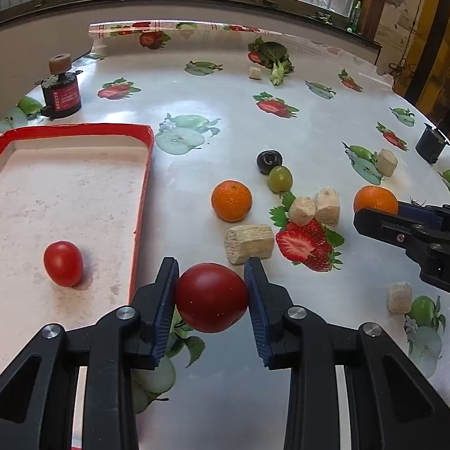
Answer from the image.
The real width of the red tomato is roughly 32 mm.
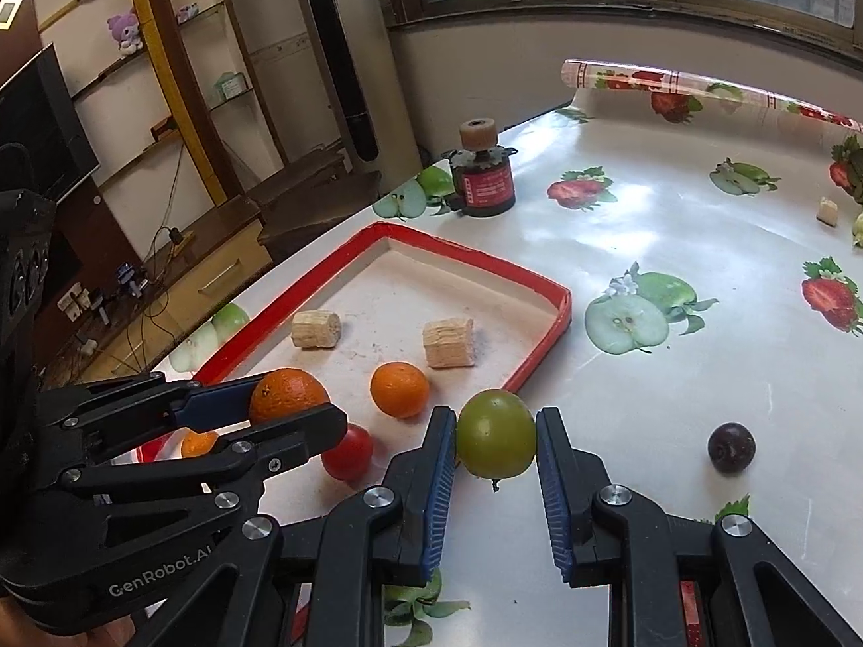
The real width of the green fruit is roughly 24 mm.
